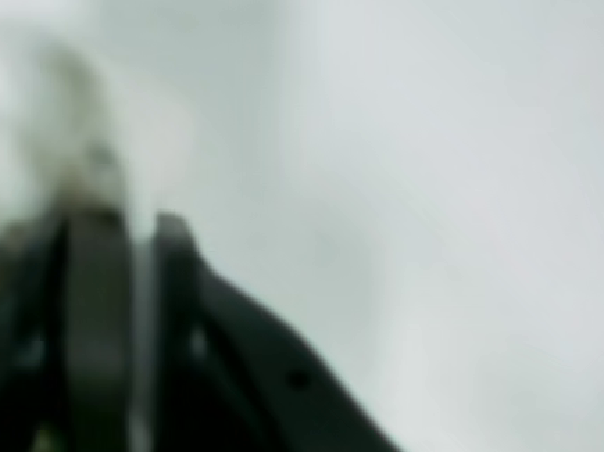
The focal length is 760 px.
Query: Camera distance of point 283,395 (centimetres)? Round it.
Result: In camera coordinates, point 283,395 has a depth of 8cm.
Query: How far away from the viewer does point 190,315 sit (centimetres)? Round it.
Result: The estimated depth of point 190,315 from the camera is 10cm.
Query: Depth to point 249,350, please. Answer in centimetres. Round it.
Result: Seen from the camera, point 249,350 lies at a depth of 9cm.
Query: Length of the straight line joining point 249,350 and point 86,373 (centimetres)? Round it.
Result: As the crow flies, point 249,350 to point 86,373 is 2cm.
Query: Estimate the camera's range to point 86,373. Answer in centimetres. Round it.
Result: Along the camera's viewing axis, point 86,373 is 9cm out.
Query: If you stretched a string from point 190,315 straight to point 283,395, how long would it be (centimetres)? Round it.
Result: From point 190,315 to point 283,395 it is 2cm.
